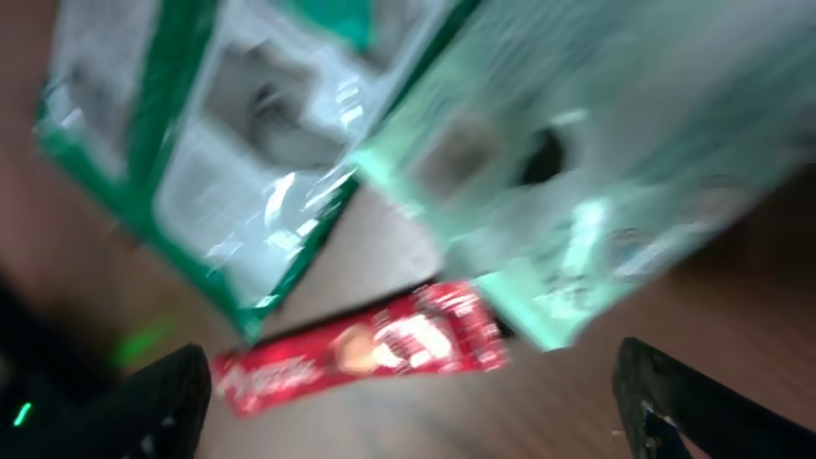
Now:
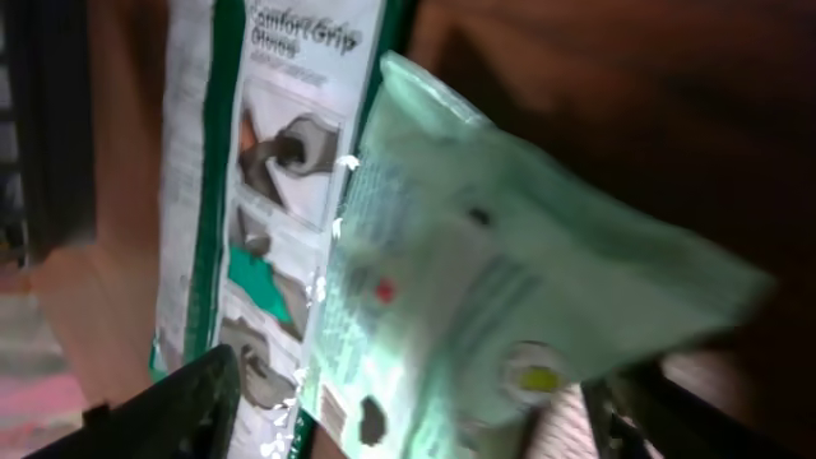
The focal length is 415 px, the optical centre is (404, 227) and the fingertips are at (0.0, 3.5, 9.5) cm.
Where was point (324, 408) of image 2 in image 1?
[440, 151]
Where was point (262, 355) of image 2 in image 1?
[292, 102]
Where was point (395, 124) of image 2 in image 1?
out of view
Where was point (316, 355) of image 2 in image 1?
[454, 76]
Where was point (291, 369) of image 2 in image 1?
[348, 117]
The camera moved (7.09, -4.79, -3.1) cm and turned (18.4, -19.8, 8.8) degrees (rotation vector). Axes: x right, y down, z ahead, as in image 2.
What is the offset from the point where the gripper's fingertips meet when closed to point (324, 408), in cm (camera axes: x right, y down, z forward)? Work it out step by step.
In image 1: (440, 151)
Lens distortion: small
With the camera's turn undone = (440, 151) rotated by (-18.4, 19.8, -8.8) degrees = (592, 269)
Parallax in x = 592 - 324 = 268 px
Pixels from centre = 592 - 404 = 188 px
Depth = (focal length * move right - pixels from centre * move ahead) / parallax = (415 * 7.09 - 188 * (-3.1)) / 268 = (2942.35 - (-582.8)) / 268 = 3525.15 / 268 = 13.2 cm
Right of the camera = (x - centre x) * depth / focal length = (324 - 404) * 13.2 / 415 = -2.5 cm
Down from the camera = (y - centre y) * depth / focal length = (408 - 227) * 13.2 / 415 = 5.8 cm
From the fingertips = (right, down, depth) - fingertips = (-2.5, 5.8, 13.2) - (0.0, 3.5, 9.5) = (-2.5, 2.3, 3.7) cm
Would the fingertips close on that exact spot? no
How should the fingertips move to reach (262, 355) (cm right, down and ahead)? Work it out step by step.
In image 1: (292, 102)
Lens distortion: small
With the camera's turn undone = (292, 102) rotated by (-18.4, 19.8, -8.8) degrees = (434, 248)
Parallax in x = 434 - 262 = 172 px
Pixels from centre = 434 - 404 = 30 px
Depth = (focal length * move right - pixels from centre * move ahead) / parallax = (415 * 7.09 - 30 * (-3.1)) / 172 = (2942.35 - (-93)) / 172 = 3035.35 / 172 = 17.6 cm
Right of the camera = (x - centre x) * depth / focal length = (262 - 404) * 17.6 / 415 = -6.0 cm
Down from the camera = (y - centre y) * depth / focal length = (355 - 227) * 17.6 / 415 = 5.4 cm
From the fingertips = (right, down, depth) - fingertips = (-6.0, 5.4, 17.6) - (0.0, 3.5, 9.5) = (-6.0, 1.9, 8.1) cm
Would the fingertips close on that exact spot? no
